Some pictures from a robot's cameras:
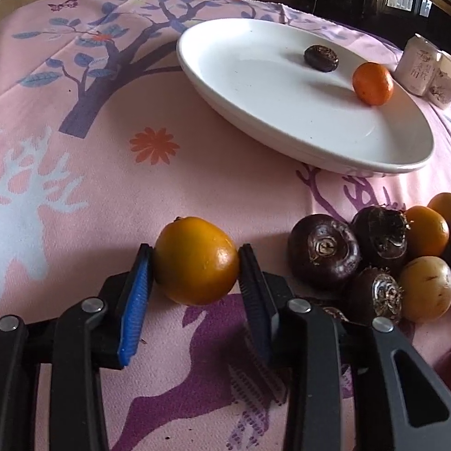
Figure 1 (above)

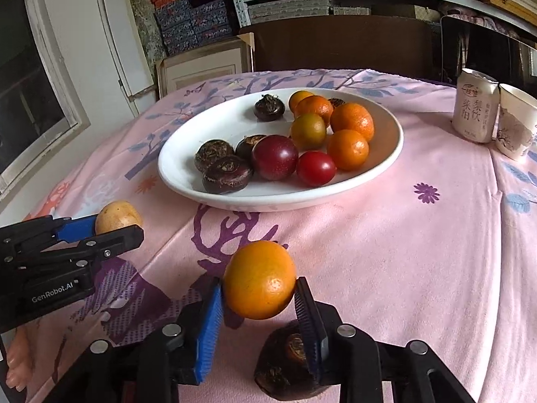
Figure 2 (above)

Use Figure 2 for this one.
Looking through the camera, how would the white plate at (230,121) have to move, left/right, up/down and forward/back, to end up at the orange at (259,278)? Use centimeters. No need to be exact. 4 cm to the right / 16 cm down / 21 cm back
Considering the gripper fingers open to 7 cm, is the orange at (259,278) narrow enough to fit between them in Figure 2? Yes
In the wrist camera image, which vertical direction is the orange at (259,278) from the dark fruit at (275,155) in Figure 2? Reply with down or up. Down
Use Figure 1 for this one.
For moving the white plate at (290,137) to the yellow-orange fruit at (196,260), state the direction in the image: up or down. Down
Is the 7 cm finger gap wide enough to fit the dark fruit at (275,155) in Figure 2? Yes
